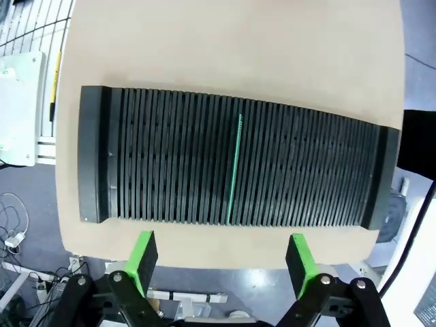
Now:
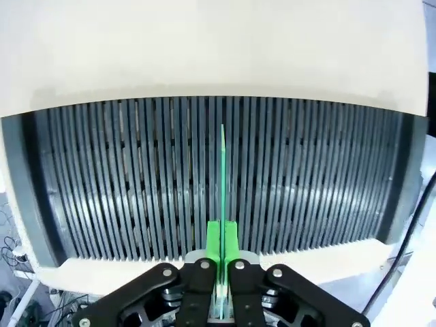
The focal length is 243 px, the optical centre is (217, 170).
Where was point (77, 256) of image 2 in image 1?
[118, 216]
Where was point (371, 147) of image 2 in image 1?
[355, 149]
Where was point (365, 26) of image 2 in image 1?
[356, 61]
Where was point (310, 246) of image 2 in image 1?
[308, 224]
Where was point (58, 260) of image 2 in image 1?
[100, 217]
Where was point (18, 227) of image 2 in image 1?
[58, 189]
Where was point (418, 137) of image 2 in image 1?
[392, 143]
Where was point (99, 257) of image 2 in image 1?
[139, 217]
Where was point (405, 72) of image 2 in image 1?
[385, 97]
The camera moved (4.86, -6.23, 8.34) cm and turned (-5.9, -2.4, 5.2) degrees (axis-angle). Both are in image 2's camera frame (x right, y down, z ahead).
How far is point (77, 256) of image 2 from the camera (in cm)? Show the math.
In image 1: (118, 216)
Lens distortion: too large to triangulate
Depth ≈ 24.8 cm
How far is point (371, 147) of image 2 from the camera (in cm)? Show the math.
In image 1: (355, 149)
Lens distortion: too large to triangulate
Depth ≈ 24.6 cm
